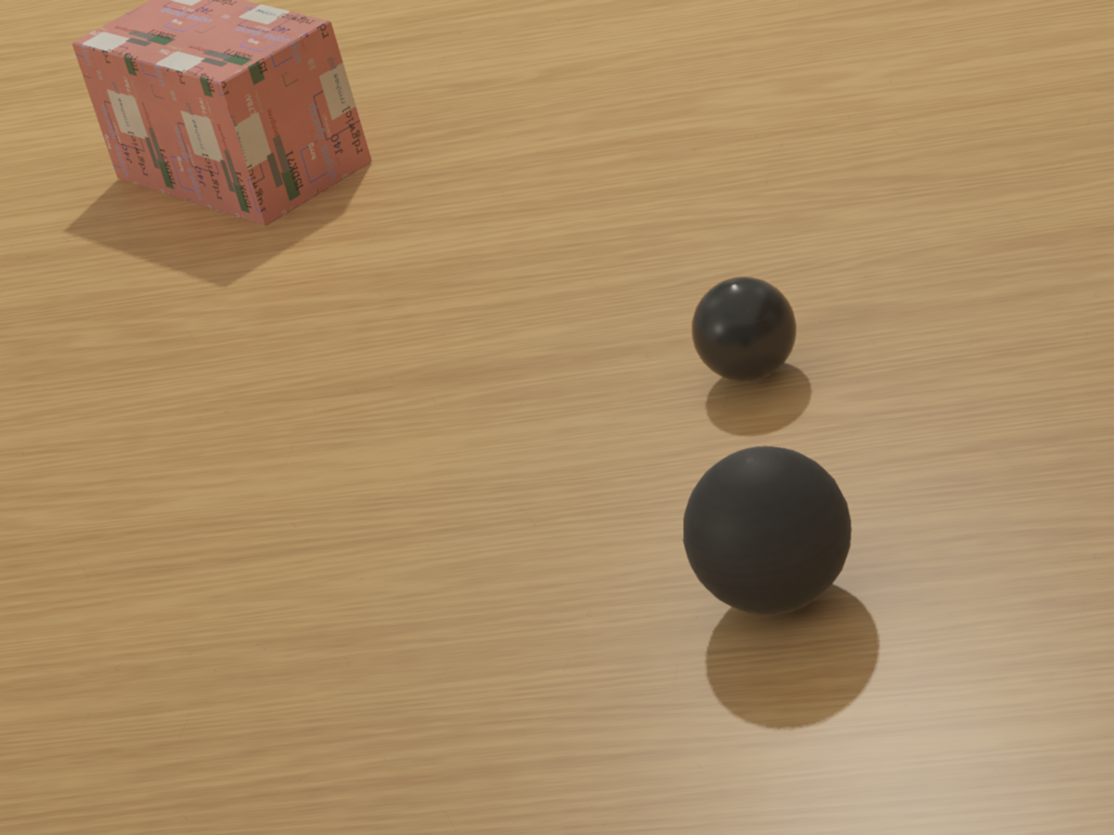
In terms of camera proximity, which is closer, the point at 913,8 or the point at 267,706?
the point at 267,706

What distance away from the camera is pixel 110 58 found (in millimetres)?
1497

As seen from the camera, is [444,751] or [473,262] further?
[473,262]

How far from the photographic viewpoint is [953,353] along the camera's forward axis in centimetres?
123.4

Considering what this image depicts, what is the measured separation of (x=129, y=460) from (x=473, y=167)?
9.60 inches

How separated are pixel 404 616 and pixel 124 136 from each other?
1.428ft

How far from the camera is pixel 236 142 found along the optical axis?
4.757 ft

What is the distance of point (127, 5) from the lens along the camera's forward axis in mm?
1743

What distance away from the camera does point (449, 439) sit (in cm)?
126.8

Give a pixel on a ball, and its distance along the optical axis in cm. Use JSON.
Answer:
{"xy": [767, 530], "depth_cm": 107.8}

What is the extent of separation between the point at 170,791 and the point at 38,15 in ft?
2.466

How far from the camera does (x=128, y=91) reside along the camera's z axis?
4.920 ft

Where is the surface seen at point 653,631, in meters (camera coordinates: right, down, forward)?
(0.033, 0.073, 1.122)

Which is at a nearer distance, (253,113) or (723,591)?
(723,591)

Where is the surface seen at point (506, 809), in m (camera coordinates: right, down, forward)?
(-0.016, 0.126, 1.055)

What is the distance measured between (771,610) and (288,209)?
17.86 inches

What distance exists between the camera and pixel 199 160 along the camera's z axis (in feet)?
4.868

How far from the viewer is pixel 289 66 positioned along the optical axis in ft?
4.778
